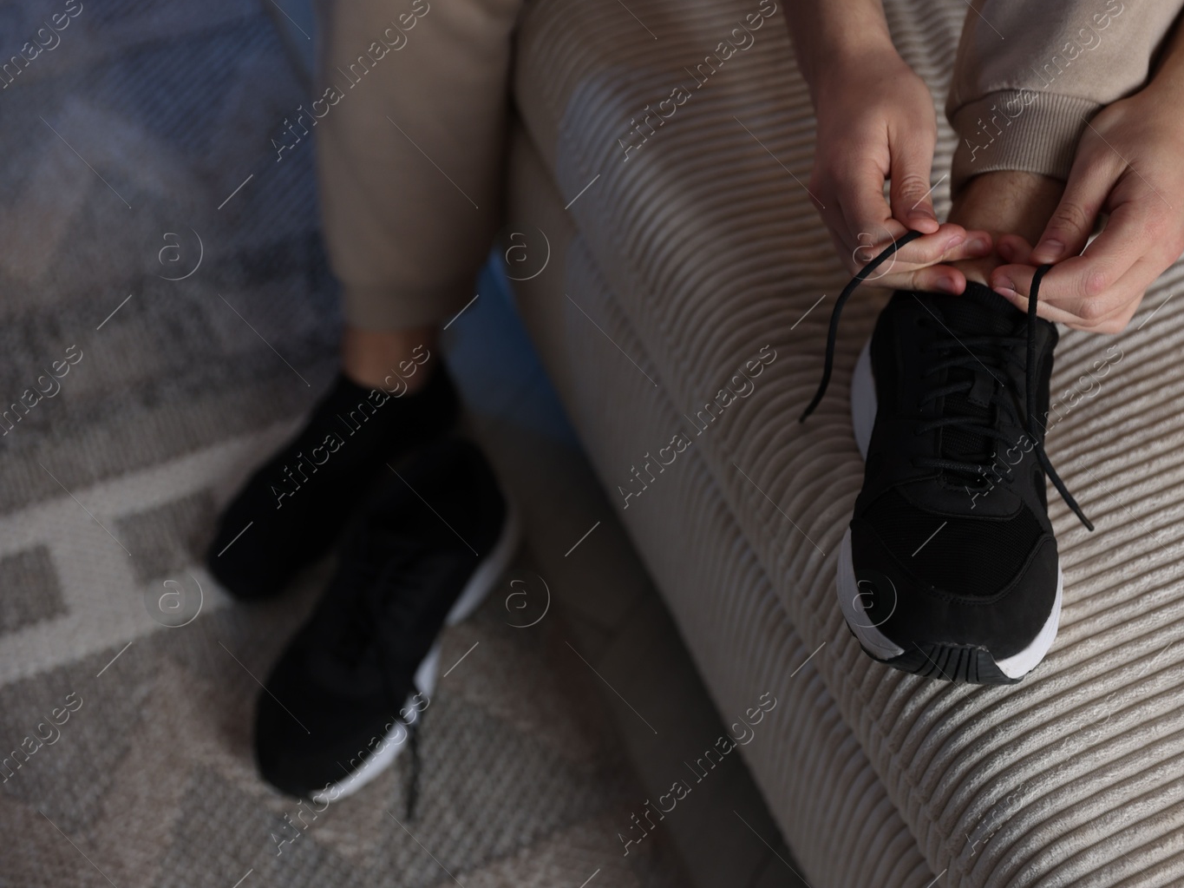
[request] What is the distance between the camera and the black sneaker near <952, 489>?
a) 658 mm
b) 1427 mm
[reply] a) 658 mm
[request] Estimate how far from the lens the white rubber sole near <851, 579> is.
a) 650 mm
b) 1291 mm
[reply] a) 650 mm
[request] How far away from the viewer does point <642, 182> sit?
a) 278 mm
b) 813 mm
c) 475 mm
[reply] b) 813 mm
[request] Give the depth of point <600, 168> relative to the camera.
a) 837 mm
b) 1587 mm
c) 233 mm
d) 441 mm
[reply] a) 837 mm
[request] Who's closer to the camera, point <396, 641> or point <1141, 573>?
a) point <1141, 573>
b) point <396, 641>
[reply] a) point <1141, 573>
